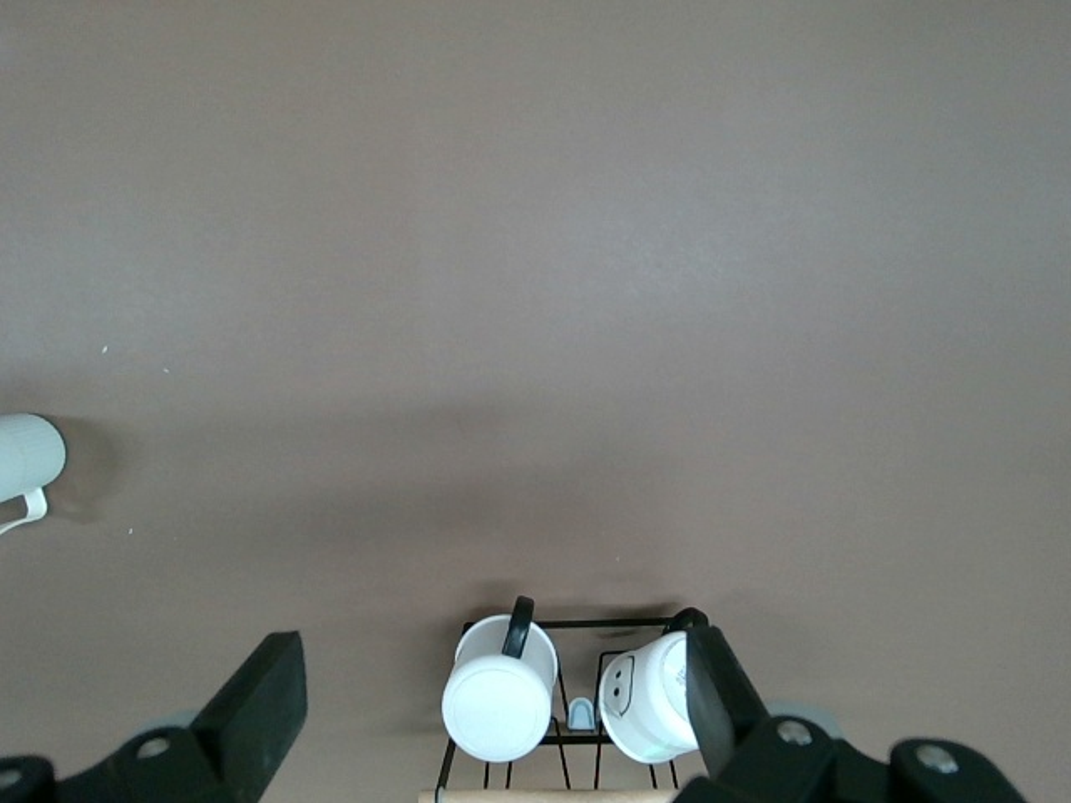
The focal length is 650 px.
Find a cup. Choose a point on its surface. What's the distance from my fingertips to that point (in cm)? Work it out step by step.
Where the fingertips would meet: at (497, 639), depth ≈ 16.4 cm
Cup: at (496, 698), depth ≈ 51.6 cm
Ahead = object depth − fingertip depth = 51.6 − 16.4 = 35.2 cm
Right of the fingertips ≈ -2.4 cm
Down from the fingertips ≈ 17.6 cm
Total distance = √(ahead² + right² + down²) = √(35.2² + (-2.4)² + 17.6²) = 39.4 cm
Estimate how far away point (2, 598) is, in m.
0.664
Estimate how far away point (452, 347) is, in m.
0.613
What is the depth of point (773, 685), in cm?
64.6
